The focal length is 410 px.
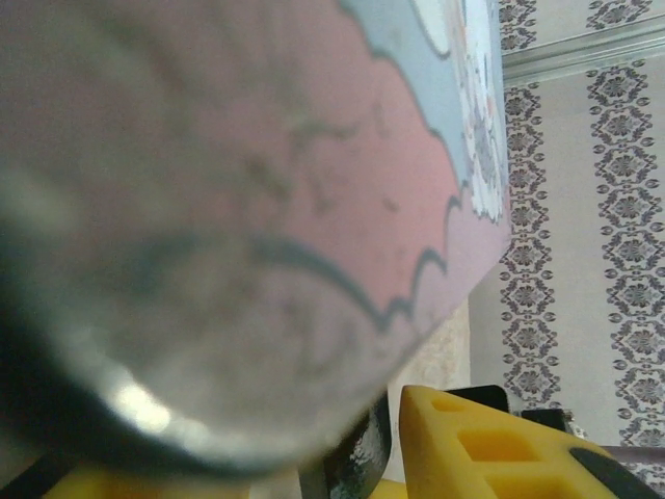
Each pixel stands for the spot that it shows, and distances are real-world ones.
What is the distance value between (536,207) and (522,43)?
0.25 meters

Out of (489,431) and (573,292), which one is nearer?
(489,431)

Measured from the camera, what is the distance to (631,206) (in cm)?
54.8

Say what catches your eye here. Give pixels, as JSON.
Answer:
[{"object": "tin", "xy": [261, 187]}]

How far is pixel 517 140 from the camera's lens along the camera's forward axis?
632 millimetres

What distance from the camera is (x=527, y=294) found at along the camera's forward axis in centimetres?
58.5

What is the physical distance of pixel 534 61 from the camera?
2.032ft

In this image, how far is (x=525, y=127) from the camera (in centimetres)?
63.1

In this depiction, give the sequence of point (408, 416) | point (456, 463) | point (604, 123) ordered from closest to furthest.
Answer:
point (456, 463) → point (408, 416) → point (604, 123)

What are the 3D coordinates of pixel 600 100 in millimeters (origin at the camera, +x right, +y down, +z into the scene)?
(400, -222, 589)

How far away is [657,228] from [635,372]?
190 mm

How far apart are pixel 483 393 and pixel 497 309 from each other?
0.45 m

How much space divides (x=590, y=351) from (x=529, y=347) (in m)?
0.07

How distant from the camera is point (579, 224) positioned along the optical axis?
0.57 m

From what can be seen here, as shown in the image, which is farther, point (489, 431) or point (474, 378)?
point (474, 378)

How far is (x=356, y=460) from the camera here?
0.09m

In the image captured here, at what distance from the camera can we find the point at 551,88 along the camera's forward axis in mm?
623

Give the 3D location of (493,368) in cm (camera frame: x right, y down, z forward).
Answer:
(24.1, 16.6, 58.5)
